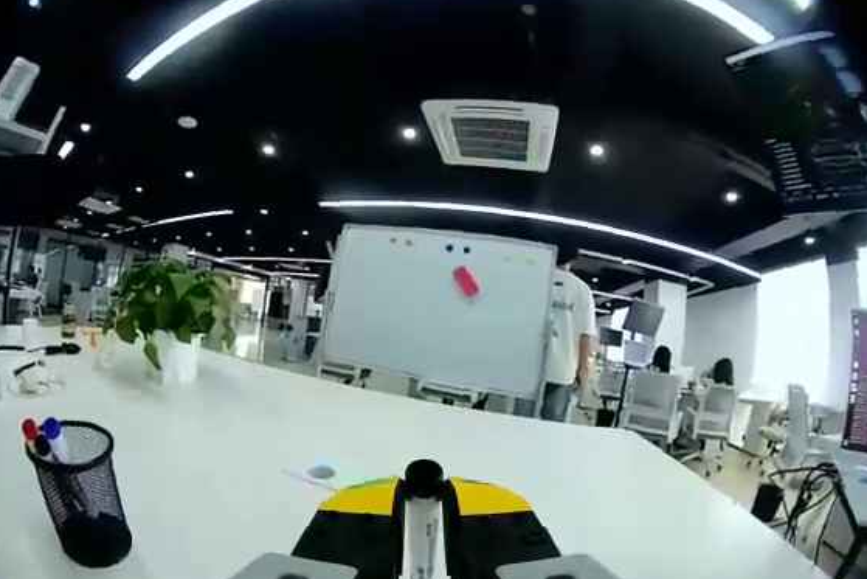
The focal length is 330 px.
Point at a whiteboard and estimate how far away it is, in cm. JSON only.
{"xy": [400, 315], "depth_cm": 130.8}
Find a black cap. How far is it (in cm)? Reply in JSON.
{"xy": [425, 475], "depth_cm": 11.3}
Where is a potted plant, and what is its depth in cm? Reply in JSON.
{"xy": [169, 303], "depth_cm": 55.4}
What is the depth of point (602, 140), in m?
2.134
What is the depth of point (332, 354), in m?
1.368
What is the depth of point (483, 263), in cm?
123.5
